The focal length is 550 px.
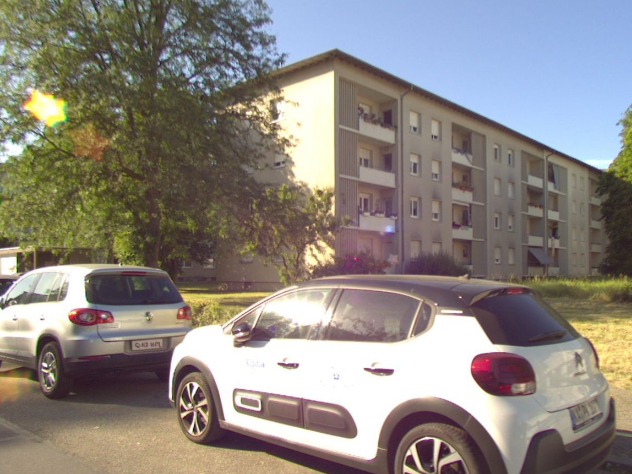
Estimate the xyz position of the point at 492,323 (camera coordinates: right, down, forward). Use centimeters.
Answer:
(103, 49, 315)

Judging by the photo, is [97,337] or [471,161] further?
[471,161]

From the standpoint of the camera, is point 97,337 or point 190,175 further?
point 190,175

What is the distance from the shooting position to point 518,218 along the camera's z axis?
4756 cm

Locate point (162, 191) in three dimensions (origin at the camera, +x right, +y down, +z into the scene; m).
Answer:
(-5.47, -1.57, 20.03)

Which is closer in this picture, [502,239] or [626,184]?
[626,184]

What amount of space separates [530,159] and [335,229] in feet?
104

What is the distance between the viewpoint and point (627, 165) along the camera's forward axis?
40.1 metres

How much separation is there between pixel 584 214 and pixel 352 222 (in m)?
42.8

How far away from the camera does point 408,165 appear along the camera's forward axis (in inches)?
1400

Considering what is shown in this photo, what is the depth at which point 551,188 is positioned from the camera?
53909mm

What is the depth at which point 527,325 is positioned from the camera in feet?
10.5

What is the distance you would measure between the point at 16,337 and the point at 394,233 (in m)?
28.5

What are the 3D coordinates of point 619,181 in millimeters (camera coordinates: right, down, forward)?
(22512, -4012, 40196)

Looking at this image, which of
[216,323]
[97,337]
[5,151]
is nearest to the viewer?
[216,323]

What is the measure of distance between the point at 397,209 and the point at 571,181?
32.2 m

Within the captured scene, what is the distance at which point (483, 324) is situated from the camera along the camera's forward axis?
3157mm

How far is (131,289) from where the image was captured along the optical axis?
28.3ft

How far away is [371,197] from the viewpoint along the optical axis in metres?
35.1

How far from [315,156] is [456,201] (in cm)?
1380

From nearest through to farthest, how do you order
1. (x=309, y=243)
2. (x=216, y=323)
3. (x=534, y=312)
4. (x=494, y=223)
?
(x=534, y=312) < (x=216, y=323) < (x=309, y=243) < (x=494, y=223)

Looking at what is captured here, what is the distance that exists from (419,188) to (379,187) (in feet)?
12.6

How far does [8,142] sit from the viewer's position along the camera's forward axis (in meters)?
19.5
